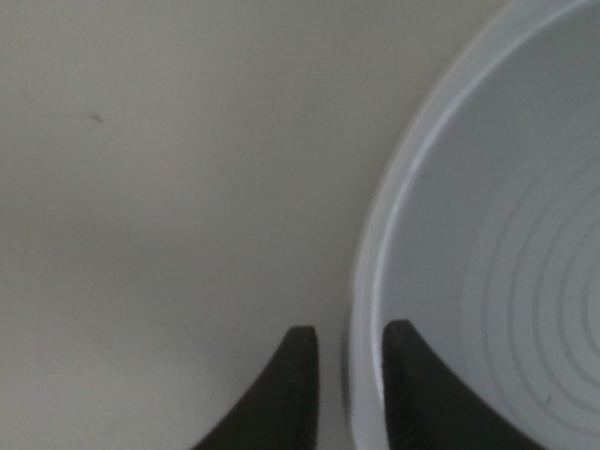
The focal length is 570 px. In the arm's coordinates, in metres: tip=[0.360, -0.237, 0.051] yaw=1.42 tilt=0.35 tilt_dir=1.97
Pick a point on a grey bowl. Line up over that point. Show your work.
Grey bowl: pixel (564, 250)
Going straight down, the gripper lands at: (330, 339)
Error right in the picture ≈ 0.070 m
Error up in the picture ≈ 0.014 m
Picture right, in the arm's axes = (cos(yaw), sin(yaw)) = (cos(1.42), sin(1.42)) = (0.150, 0.989)
Picture up, in the arm's axes = (-sin(yaw), cos(yaw)) = (-0.989, 0.150)
Move = error right * picture right + error up * picture up = 0.070 * (0.150, 0.989) + 0.014 * (-0.989, 0.150) = (-0.003, 0.071) m
New position = tip + move = (0.360, -0.237) + (-0.003, 0.071) = (0.357, -0.166) m
Length of the move = sqrt((-0.003)^2 + 0.071^2) = 0.071 m
Lined up to begin with (within 0.02 m)? 0.071 >= 0.02, so no
